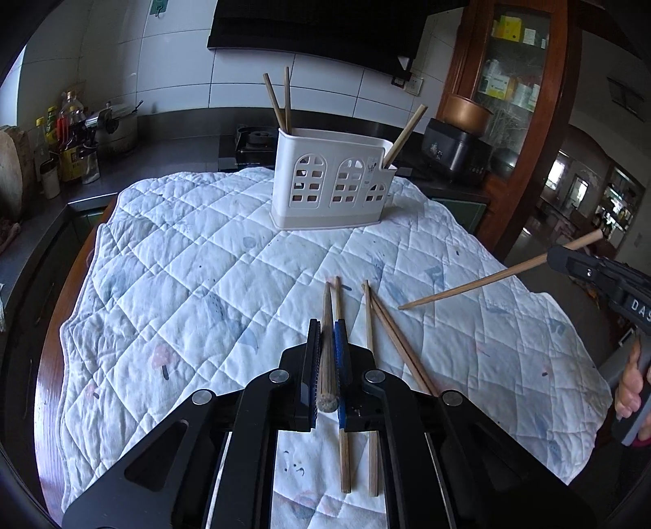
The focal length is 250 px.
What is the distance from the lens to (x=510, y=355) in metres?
0.26

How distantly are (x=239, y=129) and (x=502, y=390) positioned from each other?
0.94 metres

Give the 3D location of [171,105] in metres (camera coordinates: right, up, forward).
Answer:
(-0.628, 0.630, 0.706)

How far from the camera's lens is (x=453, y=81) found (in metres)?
0.98

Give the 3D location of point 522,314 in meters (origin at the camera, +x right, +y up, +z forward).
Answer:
(0.328, -0.086, 0.324)

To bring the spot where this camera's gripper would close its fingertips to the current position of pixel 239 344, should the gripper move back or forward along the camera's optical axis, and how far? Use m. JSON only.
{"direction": "forward", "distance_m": 0.085}

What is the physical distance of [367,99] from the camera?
3.286ft

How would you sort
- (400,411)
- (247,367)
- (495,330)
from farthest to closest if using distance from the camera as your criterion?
1. (495,330)
2. (247,367)
3. (400,411)

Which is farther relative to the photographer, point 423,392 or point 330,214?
point 330,214

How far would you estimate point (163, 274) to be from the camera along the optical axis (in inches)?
10.04

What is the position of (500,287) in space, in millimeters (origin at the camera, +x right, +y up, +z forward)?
(303, -42, 367)

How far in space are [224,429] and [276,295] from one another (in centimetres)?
20.9

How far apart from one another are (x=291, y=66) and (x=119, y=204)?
0.86 m

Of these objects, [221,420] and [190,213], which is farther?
[190,213]

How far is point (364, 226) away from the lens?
42.7cm

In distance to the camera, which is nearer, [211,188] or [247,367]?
[247,367]

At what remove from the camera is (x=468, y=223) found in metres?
1.01

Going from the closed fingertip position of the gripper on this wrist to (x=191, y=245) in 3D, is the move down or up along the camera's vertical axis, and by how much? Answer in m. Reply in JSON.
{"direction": "up", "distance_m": 0.060}

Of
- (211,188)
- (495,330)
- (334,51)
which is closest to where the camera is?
(495,330)

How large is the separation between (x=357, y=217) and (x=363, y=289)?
153 millimetres

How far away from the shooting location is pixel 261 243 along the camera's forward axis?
1.095ft

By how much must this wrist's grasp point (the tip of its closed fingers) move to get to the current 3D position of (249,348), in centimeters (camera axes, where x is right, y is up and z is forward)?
(-7.2, -4.3, 8.3)

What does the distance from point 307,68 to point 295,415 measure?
1148mm

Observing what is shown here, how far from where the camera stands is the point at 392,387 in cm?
7.3

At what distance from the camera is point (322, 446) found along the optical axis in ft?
0.51

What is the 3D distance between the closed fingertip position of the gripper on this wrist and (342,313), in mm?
140

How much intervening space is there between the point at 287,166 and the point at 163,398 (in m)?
0.30
